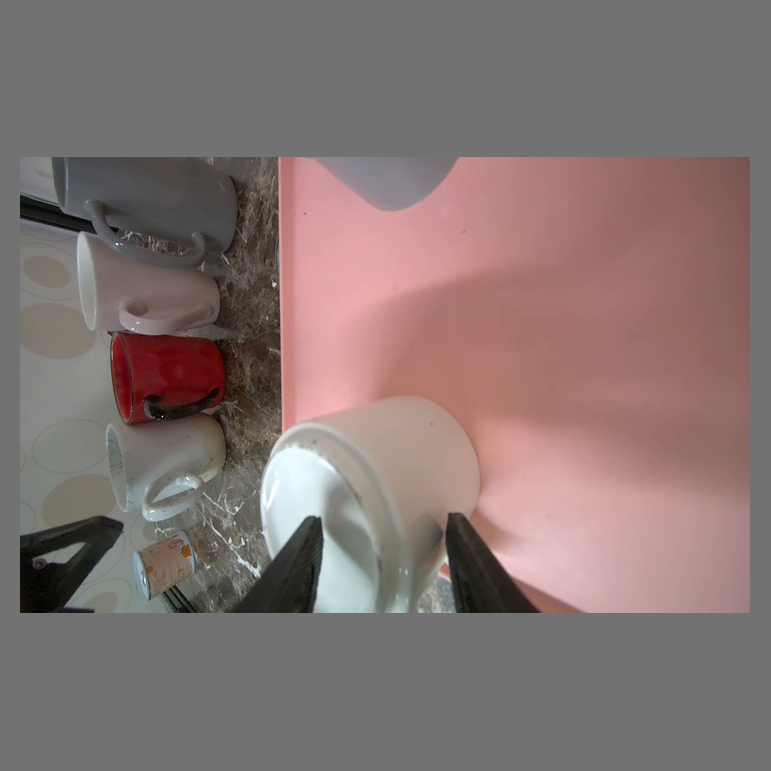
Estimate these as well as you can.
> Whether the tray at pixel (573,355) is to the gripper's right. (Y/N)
Y.
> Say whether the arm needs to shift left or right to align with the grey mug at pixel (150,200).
Left.
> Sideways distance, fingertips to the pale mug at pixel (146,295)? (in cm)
21.9 centimetres left.
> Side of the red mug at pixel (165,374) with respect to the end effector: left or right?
Left.
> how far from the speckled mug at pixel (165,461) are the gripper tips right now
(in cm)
Around 29.1 centimetres.
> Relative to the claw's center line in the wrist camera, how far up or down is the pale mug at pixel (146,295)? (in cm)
4.9 centimetres up.
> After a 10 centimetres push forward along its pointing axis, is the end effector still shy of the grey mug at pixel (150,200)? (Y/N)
Y.
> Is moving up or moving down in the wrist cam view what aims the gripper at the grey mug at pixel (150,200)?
Up.
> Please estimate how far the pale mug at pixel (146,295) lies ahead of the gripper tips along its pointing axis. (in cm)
Around 18.7 centimetres.
